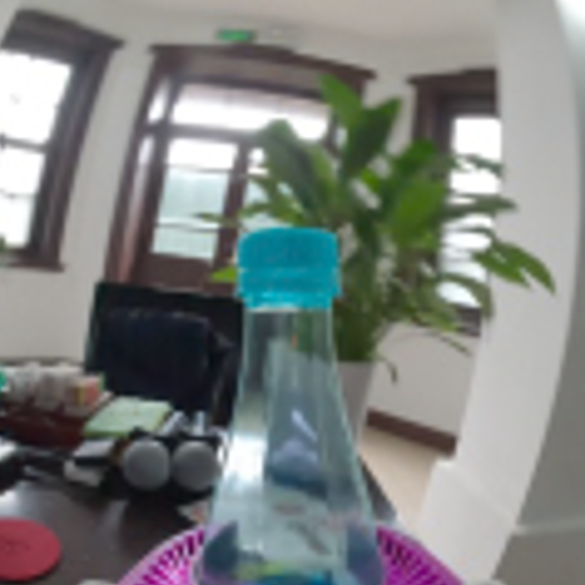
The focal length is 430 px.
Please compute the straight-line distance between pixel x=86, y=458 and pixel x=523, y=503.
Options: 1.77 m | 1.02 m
1.02 m

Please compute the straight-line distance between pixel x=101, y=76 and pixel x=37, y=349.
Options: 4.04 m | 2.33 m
2.33 m

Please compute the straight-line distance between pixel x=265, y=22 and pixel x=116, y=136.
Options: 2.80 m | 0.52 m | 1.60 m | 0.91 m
1.60 m

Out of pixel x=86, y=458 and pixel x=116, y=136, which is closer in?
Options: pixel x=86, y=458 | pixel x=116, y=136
pixel x=86, y=458

